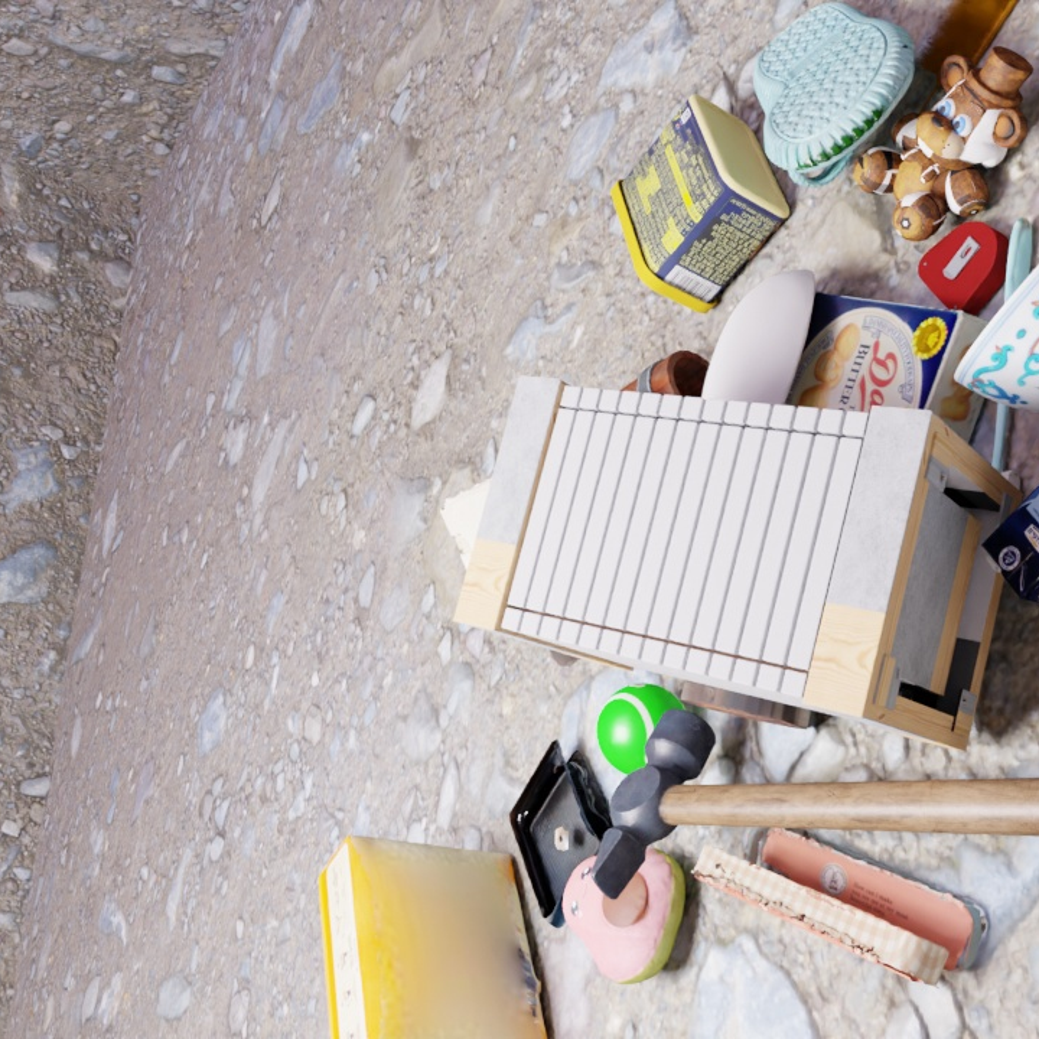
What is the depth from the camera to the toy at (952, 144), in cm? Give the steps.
Opposite edges: (1032, 66), (892, 224)
Physical size parallel to the image plane ≈ 13.0 cm
Size in the image = √((1032 − 892)² + (224 − 66)²) = 211 px
Focal length ≈ 1320 px
Depth = focal length × physical size / size in the image = 1320 × 13.0 / 211 = 81.3 cm
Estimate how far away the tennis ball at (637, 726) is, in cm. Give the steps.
Opposite edges: (661, 685), (608, 763)
Physical size parallel to the image plane ≈ 6.5 cm
Size in the image = √((661 − 608)² + (763 − 685)²) = 94 px
Depth = focal length × physical size / size in the image = 1320 × 6.5 / 94 = 91.3 cm
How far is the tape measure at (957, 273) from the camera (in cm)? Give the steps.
Opposite edges: (970, 221), (970, 314)
Physical size parallel to the image plane ≈ 5.7 cm
Size in the image = 314 − 221 = 93 px
Depth = focal length × physical size / size in the image = 1320 × 5.7 / 93 = 80.9 cm
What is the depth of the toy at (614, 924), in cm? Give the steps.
Opposite edges: (647, 851), (647, 979)
Physical size parallel to the image plane ≈ 8.7 cm
Size in the image = 979 − 851 = 128 px
Depth = focal length × physical size / size in the image = 1320 × 8.7 / 128 = 89.7 cm
